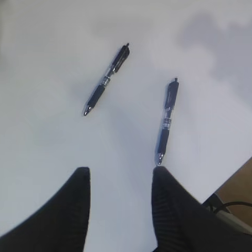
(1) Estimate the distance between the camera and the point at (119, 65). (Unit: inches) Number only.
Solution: 16.3
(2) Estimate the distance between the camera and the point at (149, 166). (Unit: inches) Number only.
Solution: 15.1
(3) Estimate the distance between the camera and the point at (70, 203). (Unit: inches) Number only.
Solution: 3.4
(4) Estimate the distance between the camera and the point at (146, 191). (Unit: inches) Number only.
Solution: 14.7
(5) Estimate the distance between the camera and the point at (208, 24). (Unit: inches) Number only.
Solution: 18.8
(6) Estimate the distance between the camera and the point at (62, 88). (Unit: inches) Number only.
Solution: 15.4
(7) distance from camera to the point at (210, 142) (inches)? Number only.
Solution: 16.3
